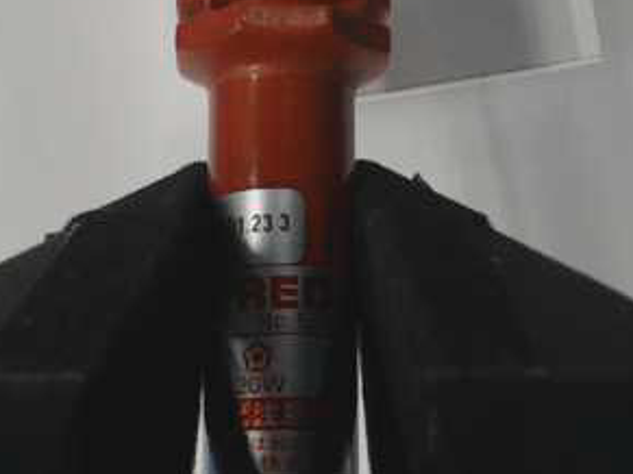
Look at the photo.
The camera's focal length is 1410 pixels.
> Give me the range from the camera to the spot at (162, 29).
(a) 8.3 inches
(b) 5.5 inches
a
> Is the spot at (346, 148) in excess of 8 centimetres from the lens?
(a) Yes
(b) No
a
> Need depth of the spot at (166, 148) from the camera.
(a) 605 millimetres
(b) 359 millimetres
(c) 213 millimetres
c
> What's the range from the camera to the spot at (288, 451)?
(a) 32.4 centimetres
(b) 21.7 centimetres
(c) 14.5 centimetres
c
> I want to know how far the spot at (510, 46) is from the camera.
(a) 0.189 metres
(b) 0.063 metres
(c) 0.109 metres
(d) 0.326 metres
a
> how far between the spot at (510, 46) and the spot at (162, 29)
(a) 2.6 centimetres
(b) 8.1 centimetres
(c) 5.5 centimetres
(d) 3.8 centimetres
c
